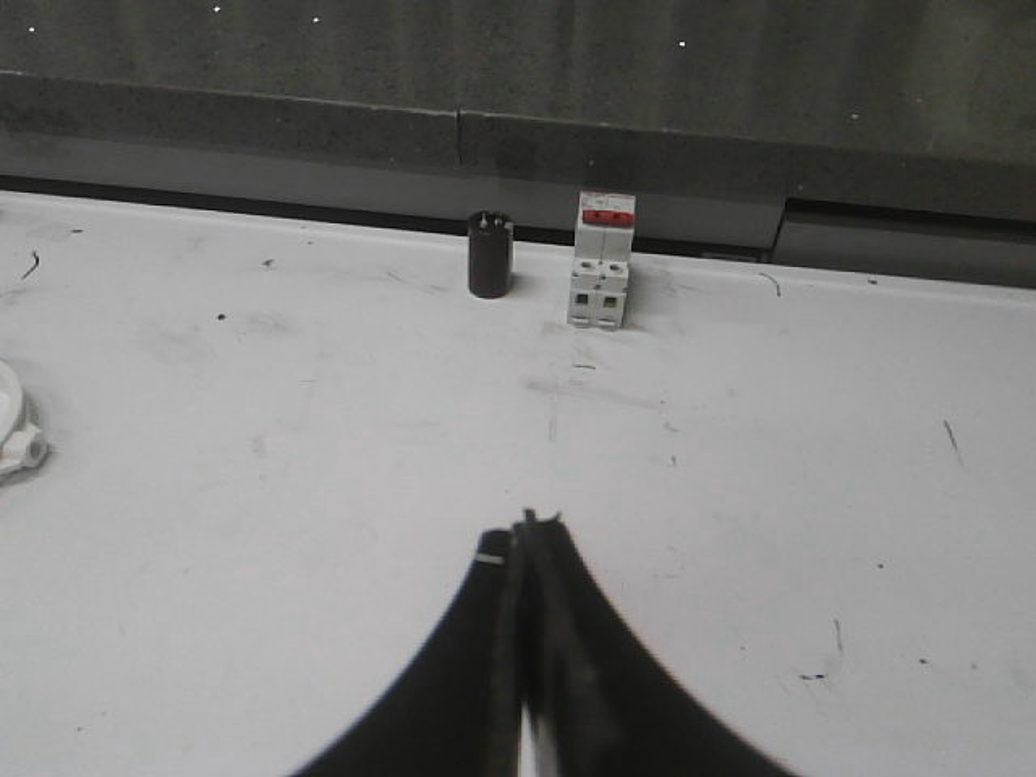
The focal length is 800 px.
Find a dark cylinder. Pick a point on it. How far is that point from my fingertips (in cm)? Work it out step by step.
Where the fingertips would meet: pixel (533, 588), depth ≈ 11.7 cm
Dark cylinder: pixel (491, 230), depth ≈ 50.7 cm
Forward = object depth − fingertip depth = 50.7 − 11.7 = 39.0 cm
Right of the fingertips ≈ -1.7 cm
Down from the fingertips ≈ -12.0 cm
Distance = √(forward² + right² + down²) = √(39.0² + (-1.7)² + (-12.0)²) = 40.8 cm
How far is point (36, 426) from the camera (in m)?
0.423
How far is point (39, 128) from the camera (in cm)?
57.6
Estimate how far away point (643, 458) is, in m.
0.433
